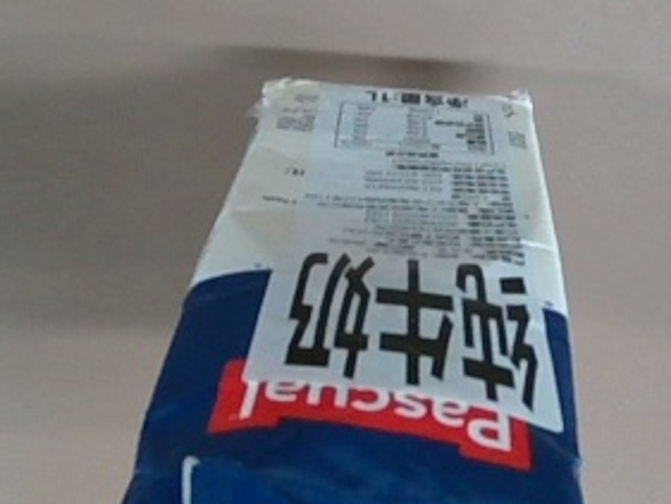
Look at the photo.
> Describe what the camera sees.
A carton with blue and white packaging appears upside down in front of a plain greyish-beige surface. It has a pale label with large black Chinese characters and smaller print, partly covering a brand name. Nothing else stands out in the view.
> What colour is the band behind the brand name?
The band is red.
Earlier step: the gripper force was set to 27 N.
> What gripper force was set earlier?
27 N
> Tell which is farther away: the surface at (x=421, y=273) or the surface at (x=149, y=173).
the surface at (x=149, y=173)
> What's the range from the camera to the milk @ (x=383, y=452)? Use centimetres.
12.7 cm
> Work out how far the surface at (x=256, y=228) is from the camera's viewpoint. Use centimetres.
18.5 cm
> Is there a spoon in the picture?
No, there is no spoon in view.
